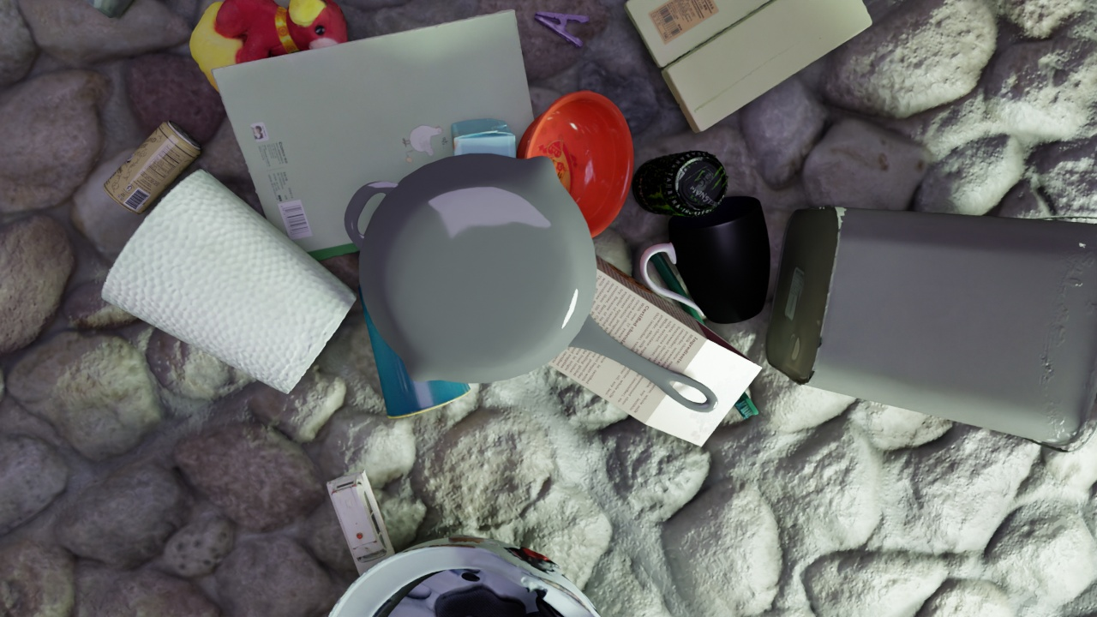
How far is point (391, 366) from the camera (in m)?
0.668
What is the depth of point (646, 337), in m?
0.683
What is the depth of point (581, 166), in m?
0.671
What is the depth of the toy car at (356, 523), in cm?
73.9
